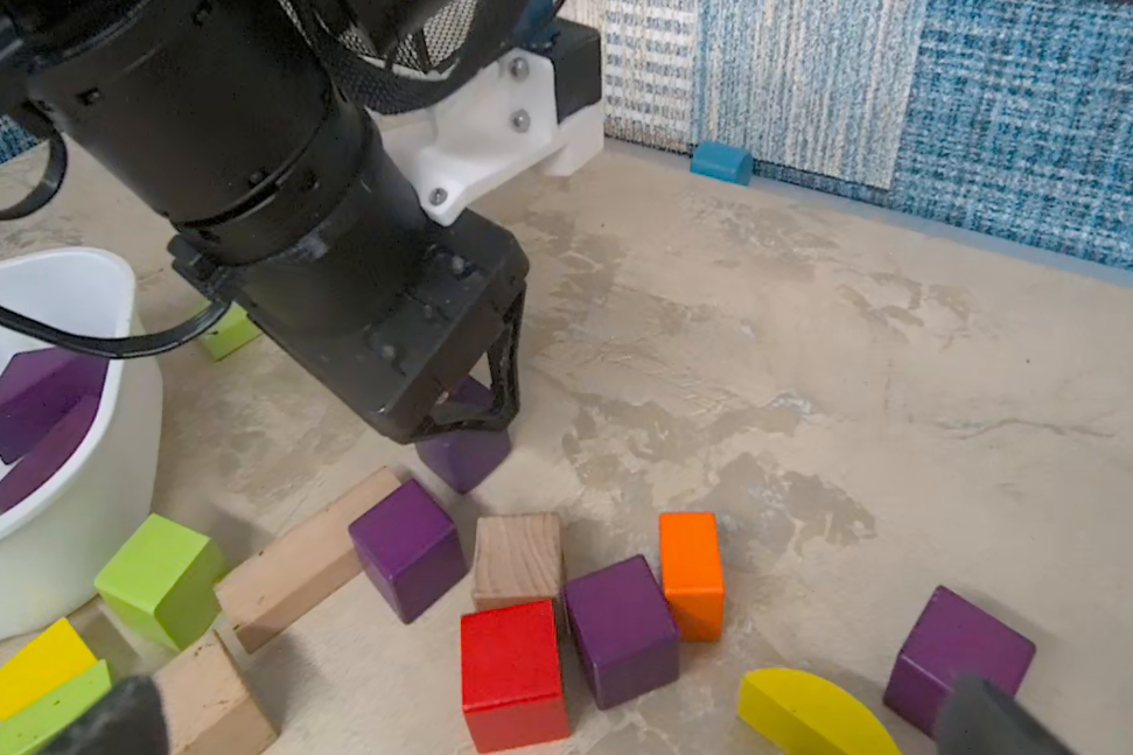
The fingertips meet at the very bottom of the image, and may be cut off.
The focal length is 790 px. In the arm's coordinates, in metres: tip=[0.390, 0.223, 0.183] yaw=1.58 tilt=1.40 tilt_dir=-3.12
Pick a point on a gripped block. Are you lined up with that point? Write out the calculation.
Gripped block: at (464, 458)
Where the gripper would land if it went straight down: below the image
Offset right in the image ~ -0.052 m
Offset up in the image ~ 0.177 m
Image right, in the arm's axes = (cos(yaw), sin(yaw)) = (cos(1.58), sin(1.58)) = (-0.009, 1.000)
Image up, in the arm's axes = (-sin(yaw), cos(yaw)) = (-1.000, -0.009)
Move = offset right * image right + offset up * image up = -0.052 * (-0.009, 1.000) + 0.177 * (-1.000, -0.009) = (-0.177, -0.054) m
Goal = tip + move = (0.390, 0.223) + (-0.177, -0.054) = (0.213, 0.169) m
Length of the move = sqrt((-0.177)**2 + (-0.054)**2) = 0.185 m
Lined up (within 0.02 m)? 0.185 >= 0.02, so no
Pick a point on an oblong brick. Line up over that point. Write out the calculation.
Oblong brick: at (36, 396)
Where the gripper would land if it went straight down: below the image
Offset right in the image ~ -0.248 m
Offset up in the image ~ 0.211 m
Image right, in the arm's axes = (cos(yaw), sin(yaw)) = (cos(1.58), sin(1.58)) = (-0.009, 1.000)
Image up, in the arm's axes = (-sin(yaw), cos(yaw)) = (-1.000, -0.009)
Move = offset right * image right + offset up * image up = -0.248 * (-0.009, 1.000) + 0.211 * (-1.000, -0.009) = (-0.209, -0.250) m
Goal = tip + move = (0.390, 0.223) + (-0.209, -0.250) = (0.181, -0.027) m
Length of the move = sqrt((-0.209)**2 + (-0.250)**2) = 0.326 m
Lined up to begin with (within 0.02 m)? 0.326 >= 0.02, so no
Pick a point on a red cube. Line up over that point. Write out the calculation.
Red cube: at (511, 671)
Where the gripper would land if it went straight down: below the image
Offset right in the image ~ -0.027 m
Offset up in the image ~ 0.084 m
Image right, in the arm's axes = (cos(yaw), sin(yaw)) = (cos(1.58), sin(1.58)) = (-0.009, 1.000)
Image up, in the arm's axes = (-sin(yaw), cos(yaw)) = (-1.000, -0.009)
Move = offset right * image right + offset up * image up = -0.027 * (-0.009, 1.000) + 0.084 * (-1.000, -0.009) = (-0.084, -0.028) m
Goal = tip + move = (0.390, 0.223) + (-0.084, -0.028) = (0.306, 0.195) m
Length of the move = sqrt((-0.084)**2 + (-0.028)**2) = 0.089 m
Lined up to begin with (within 0.02 m)? 0.089 >= 0.02, so no
